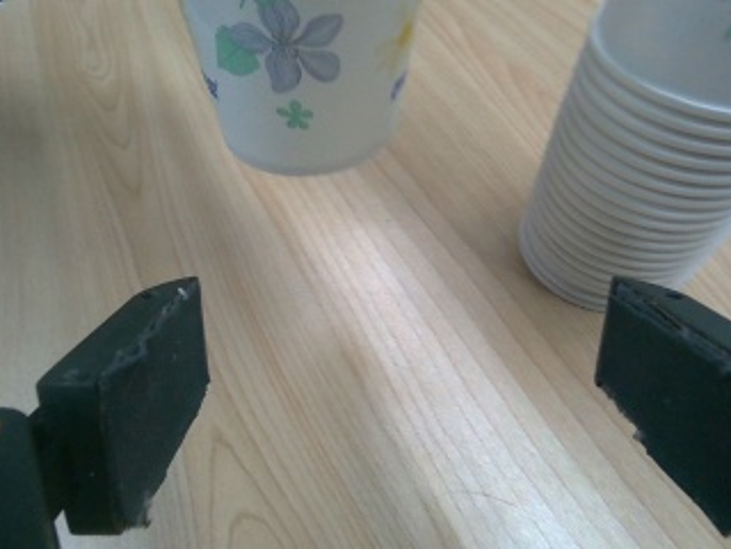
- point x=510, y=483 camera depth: 17.1 centimeters
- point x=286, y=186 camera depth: 25.5 centimeters
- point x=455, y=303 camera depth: 21.3 centimeters
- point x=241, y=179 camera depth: 25.9 centimeters
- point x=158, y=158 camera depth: 27.0 centimeters
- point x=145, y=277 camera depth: 22.3 centimeters
